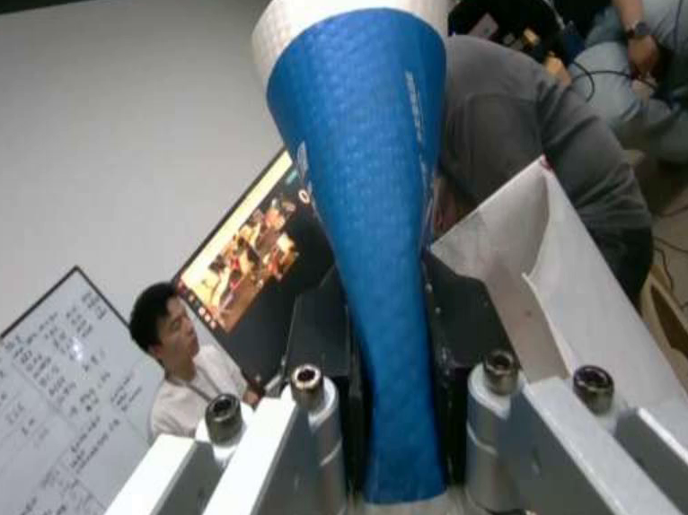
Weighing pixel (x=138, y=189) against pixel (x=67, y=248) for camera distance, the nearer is pixel (x=67, y=248).
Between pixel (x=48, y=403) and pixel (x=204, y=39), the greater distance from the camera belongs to pixel (x=204, y=39).
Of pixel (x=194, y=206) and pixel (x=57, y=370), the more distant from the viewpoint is pixel (x=194, y=206).
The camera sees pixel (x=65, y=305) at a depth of 2.39 m.
